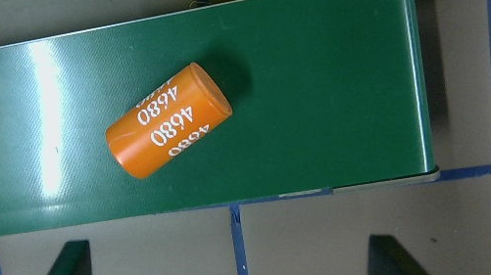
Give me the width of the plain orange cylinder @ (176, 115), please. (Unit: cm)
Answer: 4cm
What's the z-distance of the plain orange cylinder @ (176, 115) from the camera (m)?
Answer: 0.30m
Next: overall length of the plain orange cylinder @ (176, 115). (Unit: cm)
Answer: 9cm
